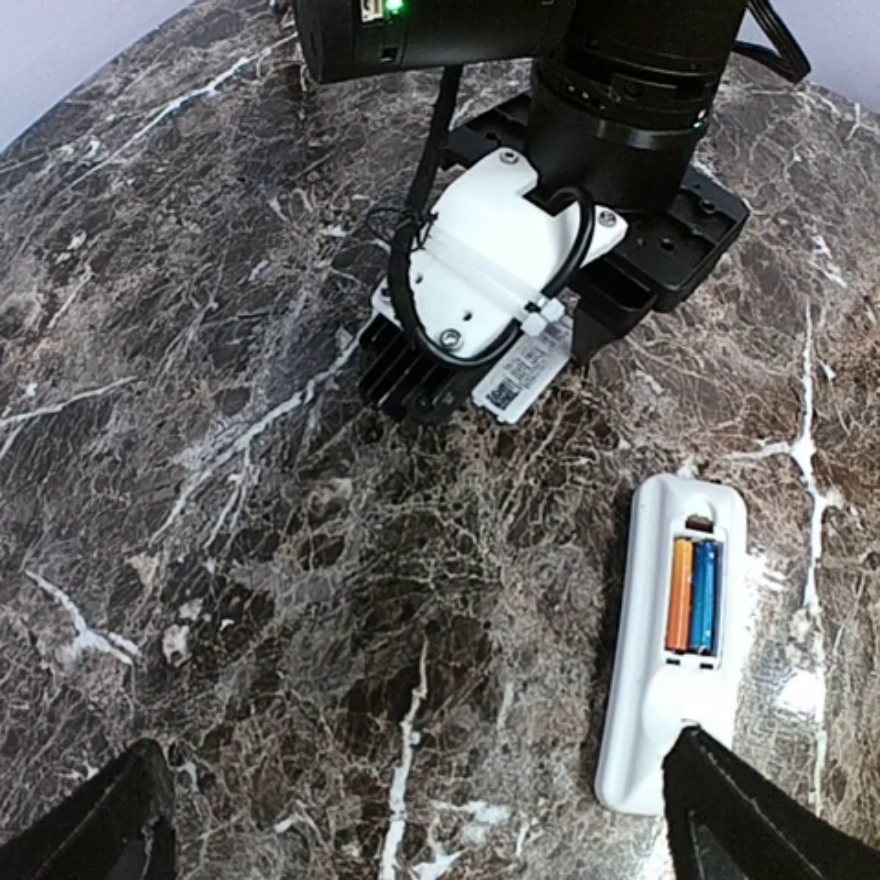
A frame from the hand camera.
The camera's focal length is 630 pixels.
Would the blue battery near (704, 587) mostly fit inside a crop of the image's left half? no
Suppose the planner flips the frame vertically. Which side, left or right, holds the orange battery near (684, 550)? right
